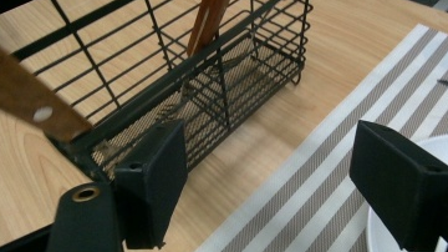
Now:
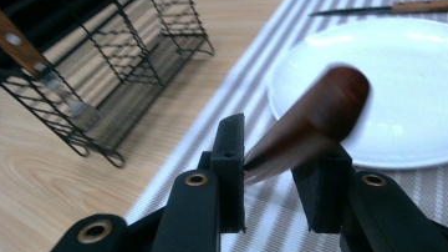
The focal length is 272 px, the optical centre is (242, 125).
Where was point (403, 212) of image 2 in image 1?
on the gripper
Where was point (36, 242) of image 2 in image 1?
out of view
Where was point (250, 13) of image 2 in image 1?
[359, 36]
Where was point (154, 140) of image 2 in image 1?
[197, 194]
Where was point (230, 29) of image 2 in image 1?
[328, 51]
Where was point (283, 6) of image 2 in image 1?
[405, 46]
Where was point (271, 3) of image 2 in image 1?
[390, 32]
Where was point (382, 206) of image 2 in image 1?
on the gripper
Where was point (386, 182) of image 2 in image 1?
on the gripper
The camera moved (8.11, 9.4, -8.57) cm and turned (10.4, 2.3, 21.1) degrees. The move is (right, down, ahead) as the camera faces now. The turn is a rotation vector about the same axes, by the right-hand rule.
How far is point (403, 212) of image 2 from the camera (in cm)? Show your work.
In image 1: it moves with the camera, so can't triangulate
Depth by eye: about 5.9 cm
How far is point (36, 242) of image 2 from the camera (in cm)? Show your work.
In image 1: out of view, so can't triangulate
Depth by eye: about 24.9 cm
